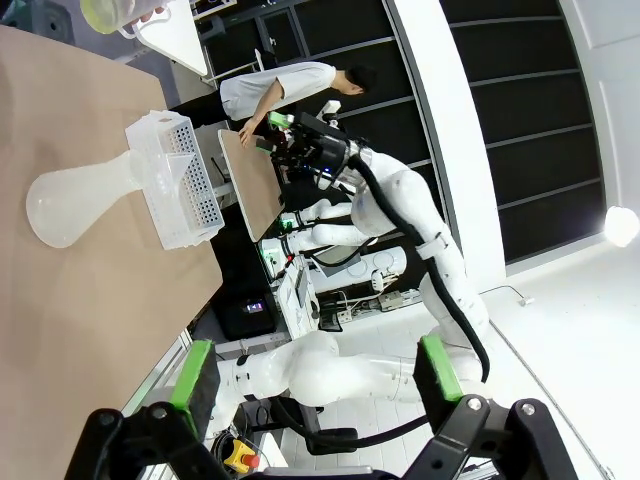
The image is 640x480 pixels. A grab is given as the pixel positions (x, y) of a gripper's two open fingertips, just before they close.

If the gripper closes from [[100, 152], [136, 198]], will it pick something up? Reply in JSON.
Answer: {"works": true}

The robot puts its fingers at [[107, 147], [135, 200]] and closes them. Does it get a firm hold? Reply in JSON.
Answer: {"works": true}

